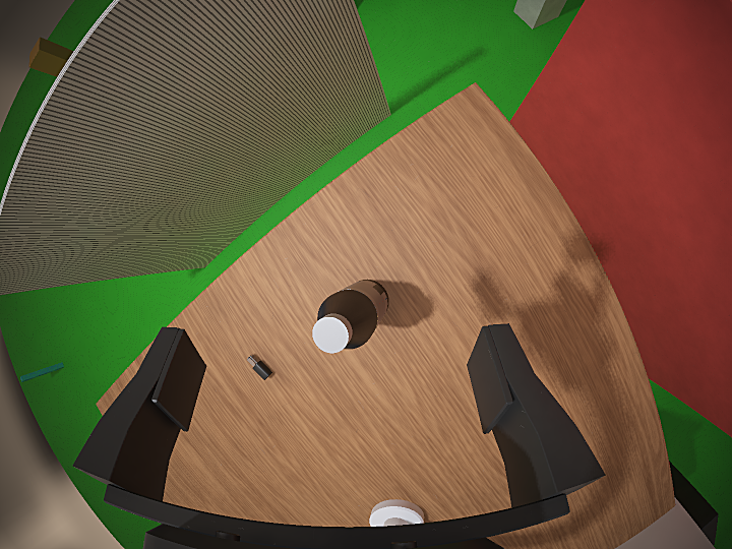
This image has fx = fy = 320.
Looking from the camera, how much further away is the plug near (259, 367) than the bottle near (350, 316)? Answer: approx. 16.4 cm
Give me the depth of the spot at (217, 217). Answer: approx. 103.5 cm
Guess how far the spot at (544, 345) is from the lens. Answer: approx. 37.4 cm
How far does the camera sit from the spot at (201, 3)? Answer: approx. 32.6 cm
depth check: the spot at (625, 432) beyond the spot at (281, 186)? Answer: no
Camera distance of the spot at (567, 275)? Answer: approx. 36.1 cm
How much distance separates the camera from the spot at (253, 449)? Answer: approx. 47.2 cm
